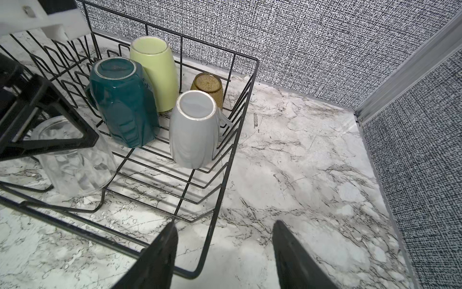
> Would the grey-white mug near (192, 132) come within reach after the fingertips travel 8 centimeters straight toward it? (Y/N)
N
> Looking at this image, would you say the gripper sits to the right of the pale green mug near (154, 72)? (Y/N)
Y
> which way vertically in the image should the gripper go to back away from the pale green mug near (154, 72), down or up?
down
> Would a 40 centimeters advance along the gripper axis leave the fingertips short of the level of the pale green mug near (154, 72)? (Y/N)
N
